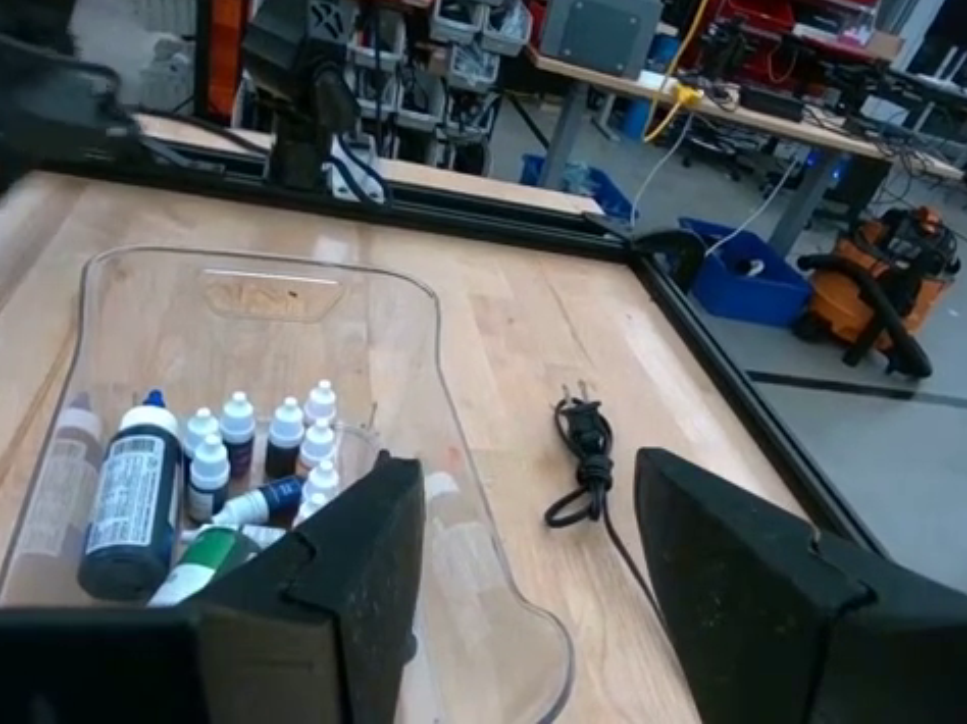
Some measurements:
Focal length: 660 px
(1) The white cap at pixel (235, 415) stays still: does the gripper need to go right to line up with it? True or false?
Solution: False.
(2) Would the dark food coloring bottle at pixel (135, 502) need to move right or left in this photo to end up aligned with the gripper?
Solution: Right.
